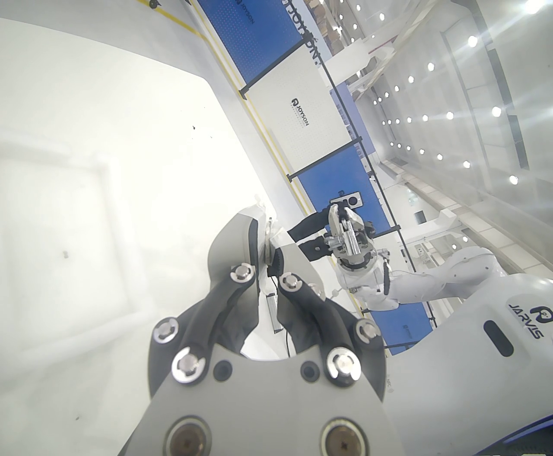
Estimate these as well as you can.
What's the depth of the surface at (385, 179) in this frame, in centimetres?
646.9 centimetres
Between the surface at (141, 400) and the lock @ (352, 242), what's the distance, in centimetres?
36.7 centimetres
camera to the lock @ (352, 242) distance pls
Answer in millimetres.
306 millimetres
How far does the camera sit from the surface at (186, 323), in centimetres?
7.4 centimetres
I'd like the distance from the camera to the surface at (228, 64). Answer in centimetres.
281.0 centimetres
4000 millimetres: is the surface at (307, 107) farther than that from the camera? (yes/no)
No
